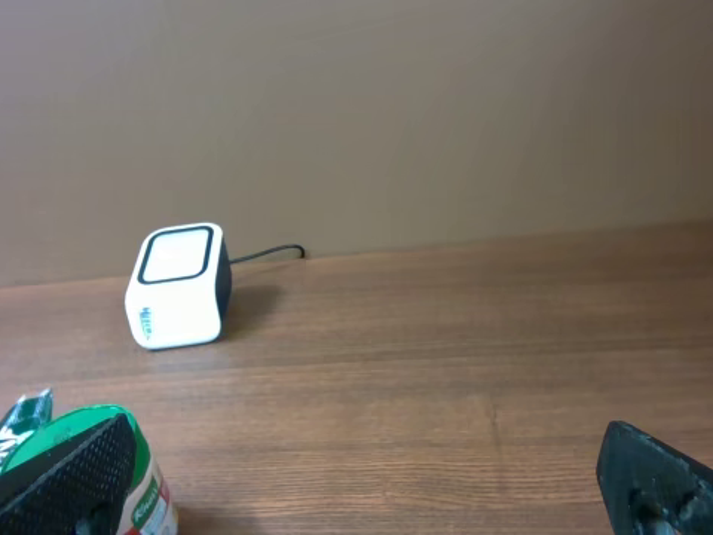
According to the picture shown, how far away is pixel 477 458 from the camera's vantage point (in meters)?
0.320

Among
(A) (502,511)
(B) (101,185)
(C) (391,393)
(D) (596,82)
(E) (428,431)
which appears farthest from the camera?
(B) (101,185)

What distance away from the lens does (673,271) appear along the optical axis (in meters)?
0.507

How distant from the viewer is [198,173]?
0.610 m

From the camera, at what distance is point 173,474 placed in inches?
13.37

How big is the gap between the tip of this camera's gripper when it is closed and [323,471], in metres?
0.255

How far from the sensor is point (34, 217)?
25.45 inches

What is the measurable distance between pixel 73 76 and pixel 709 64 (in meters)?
0.726

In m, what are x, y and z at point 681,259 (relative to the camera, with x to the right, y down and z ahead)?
(0.364, -0.009, 0.528)

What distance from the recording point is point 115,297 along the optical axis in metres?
0.619

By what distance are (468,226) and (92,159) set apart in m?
0.484

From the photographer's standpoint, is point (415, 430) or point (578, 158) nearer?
point (415, 430)

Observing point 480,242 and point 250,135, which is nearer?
point 250,135

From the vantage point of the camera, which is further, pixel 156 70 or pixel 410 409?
pixel 156 70

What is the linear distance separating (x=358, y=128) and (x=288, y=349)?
27.7 cm

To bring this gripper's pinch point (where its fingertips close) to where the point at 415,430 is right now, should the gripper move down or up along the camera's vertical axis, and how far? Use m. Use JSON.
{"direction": "down", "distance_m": 0.084}

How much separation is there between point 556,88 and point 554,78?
0.039 feet

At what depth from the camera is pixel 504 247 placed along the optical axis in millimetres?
610

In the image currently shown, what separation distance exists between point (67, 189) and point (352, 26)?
0.417 m

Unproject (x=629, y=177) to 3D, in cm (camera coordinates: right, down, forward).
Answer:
(33.9, -11.2, 58.8)

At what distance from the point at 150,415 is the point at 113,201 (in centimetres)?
34.3

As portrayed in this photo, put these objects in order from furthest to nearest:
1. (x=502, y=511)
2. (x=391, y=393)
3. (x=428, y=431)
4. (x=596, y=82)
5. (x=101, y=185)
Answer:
(x=101, y=185) → (x=596, y=82) → (x=391, y=393) → (x=428, y=431) → (x=502, y=511)

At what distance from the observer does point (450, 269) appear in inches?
22.54

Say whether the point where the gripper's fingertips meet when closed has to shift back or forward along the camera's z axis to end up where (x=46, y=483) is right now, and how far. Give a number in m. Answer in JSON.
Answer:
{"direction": "back", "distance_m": 0.024}

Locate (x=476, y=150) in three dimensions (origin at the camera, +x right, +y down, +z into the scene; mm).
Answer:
(146, -142, 581)

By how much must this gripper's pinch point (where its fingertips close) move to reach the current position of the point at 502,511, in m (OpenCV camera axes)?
(0.085, 0.110, 0.188)

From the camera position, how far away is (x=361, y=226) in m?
0.633
